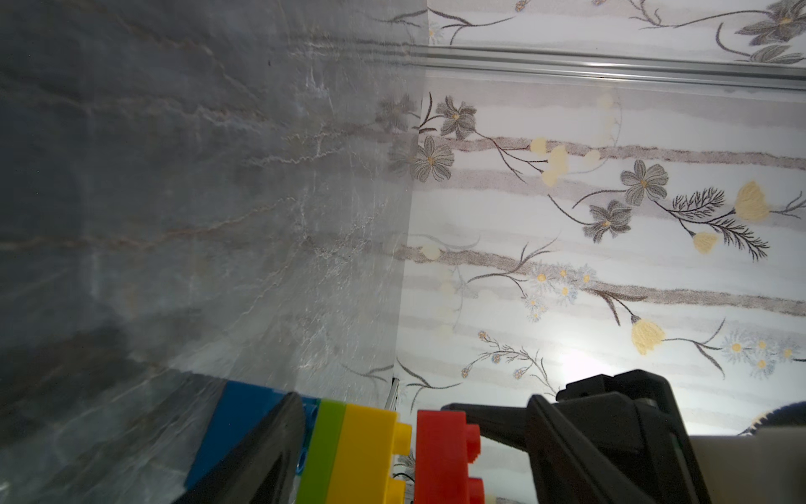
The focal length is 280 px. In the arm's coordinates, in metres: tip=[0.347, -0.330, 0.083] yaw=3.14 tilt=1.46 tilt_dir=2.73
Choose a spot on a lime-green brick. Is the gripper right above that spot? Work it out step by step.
Lime-green brick: at (315, 471)
Going straight down, the gripper lands at: (361, 402)
Gap right in the image ~ -0.019 m
Gap up in the image ~ -0.008 m
Image right, in the arm's axes = (cos(yaw), sin(yaw)) = (cos(3.14), sin(3.14)) = (-1.000, 0.002)
Image up, in the arm's axes = (-sin(yaw), cos(yaw)) = (-0.002, -1.000)
Move = gap right * image right + gap up * image up = -0.019 * (-1.000, 0.002) + (-0.008) * (-0.002, -1.000) = (0.019, 0.008) m
New position = tip + move = (0.347, -0.330) + (0.019, 0.008) = (0.366, -0.322) m
Distance to move = sqrt(0.019**2 + 0.008**2) = 0.021 m
Lined up (within 0.02 m)? 0.021 >= 0.02, so no
